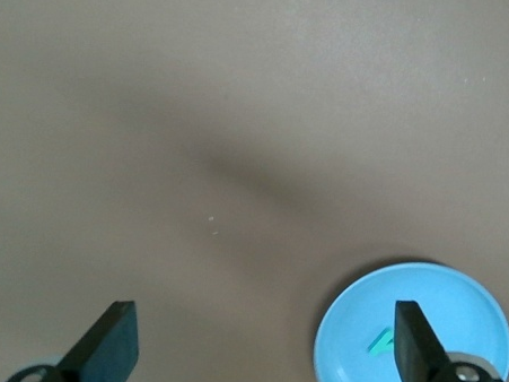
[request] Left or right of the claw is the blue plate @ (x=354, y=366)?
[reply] right
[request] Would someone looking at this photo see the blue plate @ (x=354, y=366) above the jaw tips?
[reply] no
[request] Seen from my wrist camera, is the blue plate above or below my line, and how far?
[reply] 19.8 cm down
